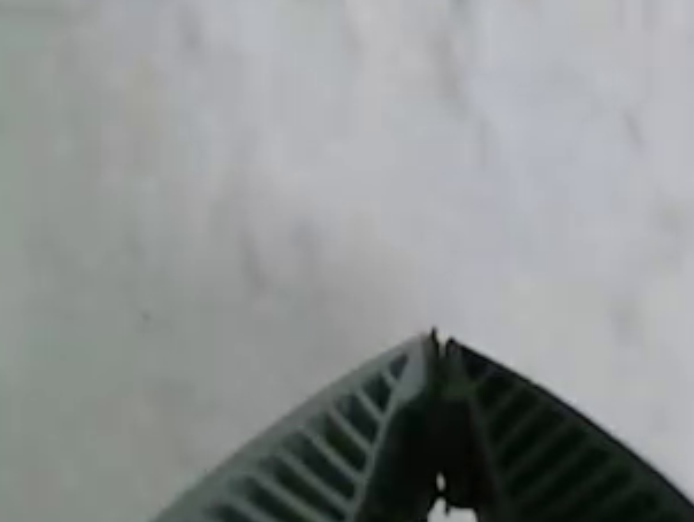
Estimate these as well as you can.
Q: Please report the distance between the lens and point [467, 205].
A: Approximately 15.3 cm
Q: Please report the distance between the lens and point [633, 159].
A: Approximately 14.6 cm
Q: Please report the distance between the lens and point [679, 318].
A: Approximately 14.4 cm
Q: Please report the distance between the lens and point [90, 60].
A: Approximately 17.2 cm
Q: Please report the distance between the lens and point [311, 300].
A: Approximately 16.1 cm
